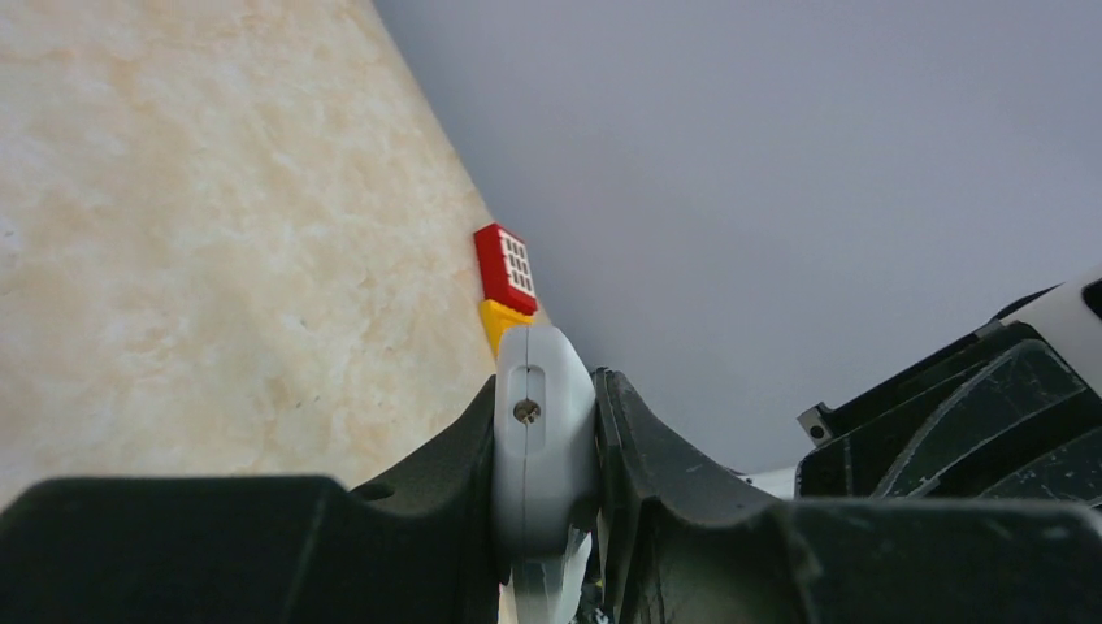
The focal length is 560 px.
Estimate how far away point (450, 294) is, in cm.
56.9
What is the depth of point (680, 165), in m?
0.709
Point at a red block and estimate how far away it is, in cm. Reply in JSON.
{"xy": [503, 252], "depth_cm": 64.0}
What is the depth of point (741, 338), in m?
0.783
